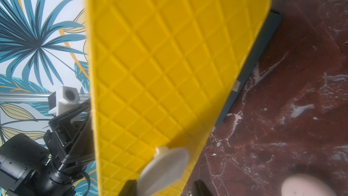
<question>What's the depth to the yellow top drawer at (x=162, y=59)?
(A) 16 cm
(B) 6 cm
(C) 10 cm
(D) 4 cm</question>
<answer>B</answer>
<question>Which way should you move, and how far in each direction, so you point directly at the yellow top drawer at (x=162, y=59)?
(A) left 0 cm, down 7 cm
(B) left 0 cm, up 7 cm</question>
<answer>B</answer>
